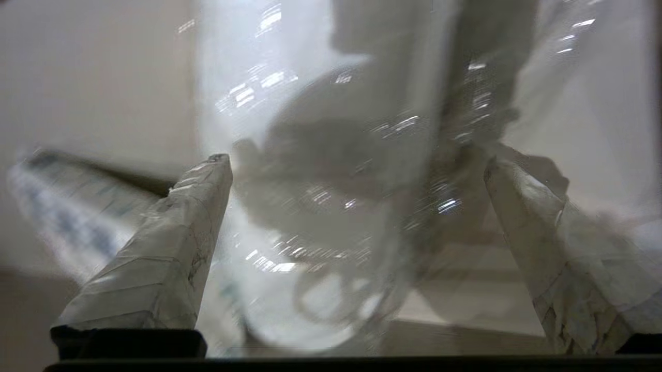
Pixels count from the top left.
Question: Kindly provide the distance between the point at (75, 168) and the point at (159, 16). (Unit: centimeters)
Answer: 13.8 centimetres

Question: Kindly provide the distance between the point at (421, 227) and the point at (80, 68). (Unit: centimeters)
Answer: 21.2 centimetres

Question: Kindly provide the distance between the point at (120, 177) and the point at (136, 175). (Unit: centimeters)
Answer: 1.8 centimetres

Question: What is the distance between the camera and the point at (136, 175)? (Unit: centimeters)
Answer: 21.9 centimetres

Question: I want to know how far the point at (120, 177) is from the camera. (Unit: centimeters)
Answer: 22.7 centimetres

